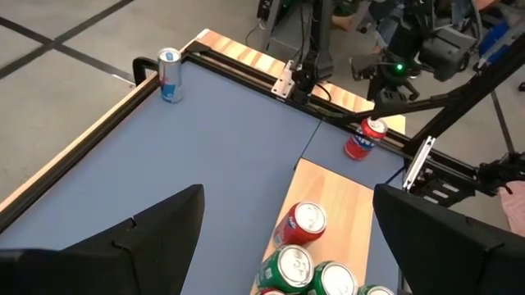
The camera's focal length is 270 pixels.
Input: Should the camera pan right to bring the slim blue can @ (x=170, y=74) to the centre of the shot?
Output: No.
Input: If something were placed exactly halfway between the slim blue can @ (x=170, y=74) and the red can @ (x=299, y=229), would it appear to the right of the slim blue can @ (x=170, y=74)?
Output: Yes.
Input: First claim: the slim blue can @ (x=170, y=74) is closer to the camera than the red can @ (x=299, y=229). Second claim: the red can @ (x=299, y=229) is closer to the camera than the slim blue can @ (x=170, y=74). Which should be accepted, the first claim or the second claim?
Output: The second claim.
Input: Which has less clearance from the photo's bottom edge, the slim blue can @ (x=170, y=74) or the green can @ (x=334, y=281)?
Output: The green can.
